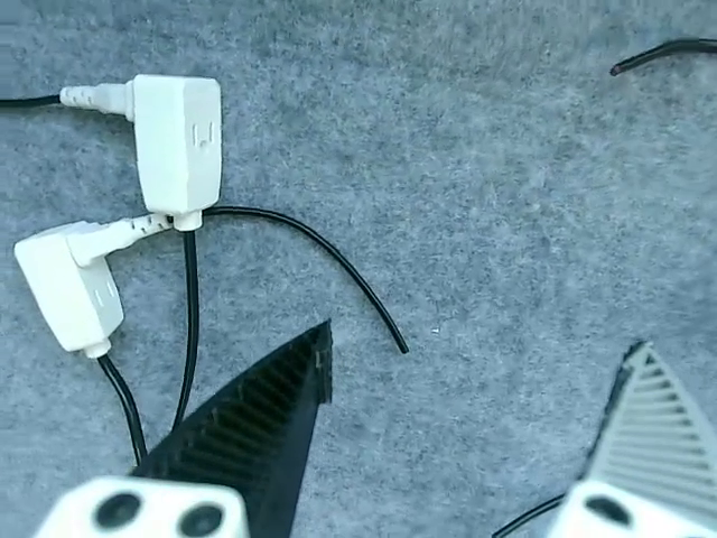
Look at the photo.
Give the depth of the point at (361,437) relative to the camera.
Around 25 cm
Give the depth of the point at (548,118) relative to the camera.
Around 19 cm
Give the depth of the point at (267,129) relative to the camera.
Around 20 cm
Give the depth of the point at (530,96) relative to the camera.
Around 19 cm
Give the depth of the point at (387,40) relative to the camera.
Around 19 cm
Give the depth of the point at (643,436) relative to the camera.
Around 9 cm
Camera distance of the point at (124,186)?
Around 21 cm
